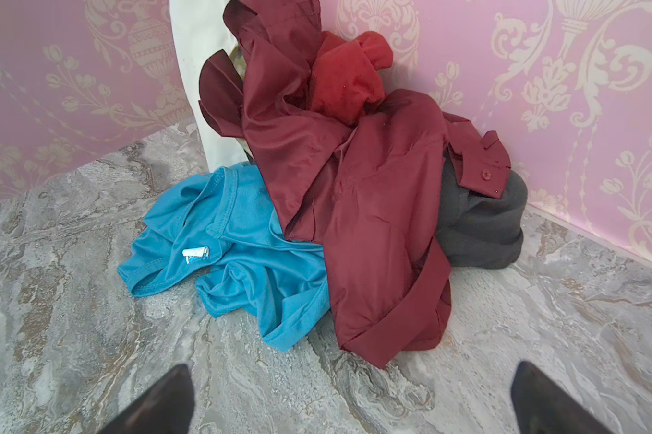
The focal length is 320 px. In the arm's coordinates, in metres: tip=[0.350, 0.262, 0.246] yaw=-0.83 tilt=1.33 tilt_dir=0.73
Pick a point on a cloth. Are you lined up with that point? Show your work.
Cloth: pixel (211, 220)
Going straight down, the gripper lands: below the image
Offset right in the image ≈ -0.144 m
Offset up in the image ≈ 0.218 m
Image right, in the arm's axes = (cos(yaw), sin(yaw)) = (cos(-0.83), sin(-0.83)) = (0.675, -0.738)
Image up, in the arm's axes = (-sin(yaw), cos(yaw)) = (0.738, 0.675)
Move = offset right · image right + offset up · image up = -0.144 · (0.675, -0.738) + 0.218 · (0.738, 0.675) = (0.064, 0.253) m
Goal = tip + move = (0.350, 0.262) + (0.064, 0.253) = (0.414, 0.515) m
Length of the move = √(0.064² + 0.253²) = 0.261 m
Lined up (within 0.02 m)? 0.261 ≥ 0.02, so no
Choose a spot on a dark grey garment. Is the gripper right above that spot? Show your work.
Dark grey garment: pixel (479, 234)
Going straight down, the gripper lands: below the image
Offset right in the image ≈ 0.158 m
Offset up in the image ≈ 0.211 m
Image right, in the arm's axes = (cos(yaw), sin(yaw)) = (cos(-0.83), sin(-0.83)) = (0.675, -0.738)
Image up, in the arm's axes = (-sin(yaw), cos(yaw)) = (0.738, 0.675)
Move = offset right · image right + offset up · image up = 0.158 · (0.675, -0.738) + 0.211 · (0.738, 0.675) = (0.262, 0.026) m
Goal = tip + move = (0.350, 0.262) + (0.262, 0.026) = (0.612, 0.288) m
Length of the move = √(0.262² + 0.026²) = 0.263 m
Lined up (within 0.02 m)? 0.263 ≥ 0.02, so no
